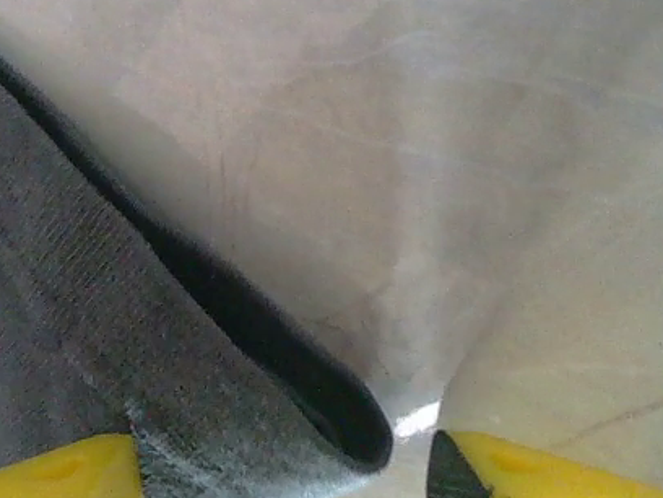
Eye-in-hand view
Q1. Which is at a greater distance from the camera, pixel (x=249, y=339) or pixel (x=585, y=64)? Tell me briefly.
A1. Pixel (x=249, y=339).

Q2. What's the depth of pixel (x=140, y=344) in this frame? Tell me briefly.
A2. Its depth is about 8.6 centimetres.

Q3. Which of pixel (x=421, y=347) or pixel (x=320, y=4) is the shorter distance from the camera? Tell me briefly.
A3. Pixel (x=320, y=4) is nearer.

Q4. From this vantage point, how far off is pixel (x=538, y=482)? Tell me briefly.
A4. About 7.5 centimetres from the camera.

